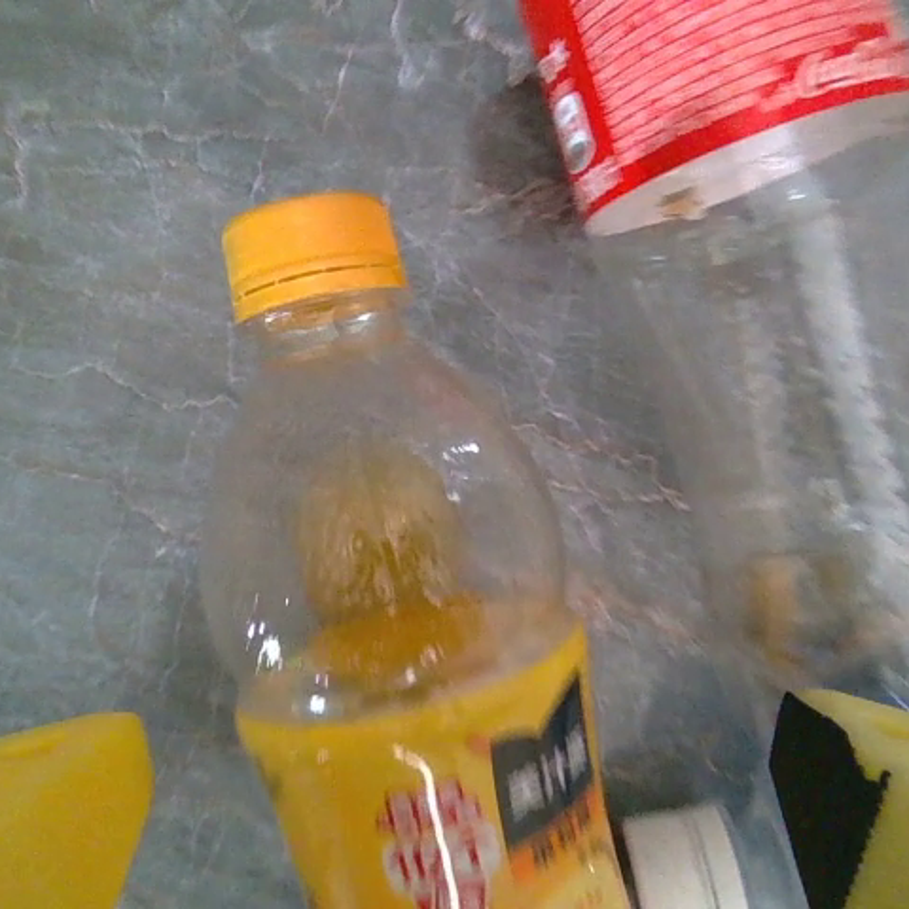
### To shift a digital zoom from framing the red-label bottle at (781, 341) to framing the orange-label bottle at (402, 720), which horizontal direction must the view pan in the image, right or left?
left

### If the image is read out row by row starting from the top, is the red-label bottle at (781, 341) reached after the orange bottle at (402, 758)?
no

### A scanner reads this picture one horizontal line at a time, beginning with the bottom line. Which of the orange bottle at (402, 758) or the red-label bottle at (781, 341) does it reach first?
the orange bottle

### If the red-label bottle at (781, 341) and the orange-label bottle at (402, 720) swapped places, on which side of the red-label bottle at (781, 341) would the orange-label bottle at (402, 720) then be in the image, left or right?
right

